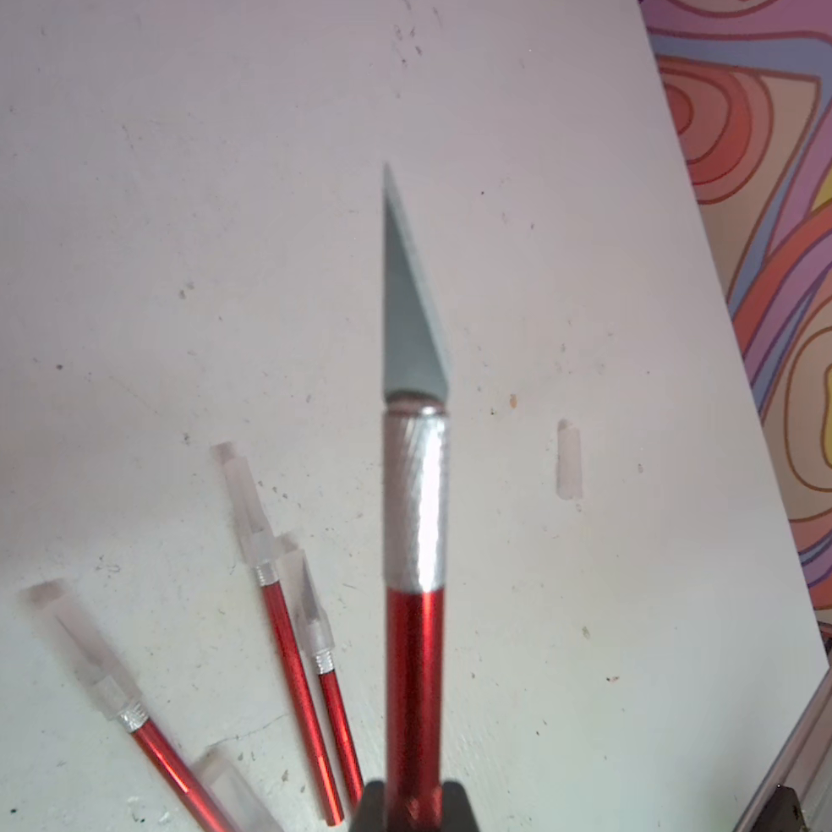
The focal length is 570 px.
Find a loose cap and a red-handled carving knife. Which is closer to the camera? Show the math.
Loose cap: at (569, 458), depth ≈ 34.8 cm
Red-handled carving knife: at (414, 613), depth ≈ 7.2 cm
Depths: 7.2 < 34.8
Closer: red-handled carving knife
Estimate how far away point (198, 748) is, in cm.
20.2
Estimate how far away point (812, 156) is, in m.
0.48
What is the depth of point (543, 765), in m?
0.30
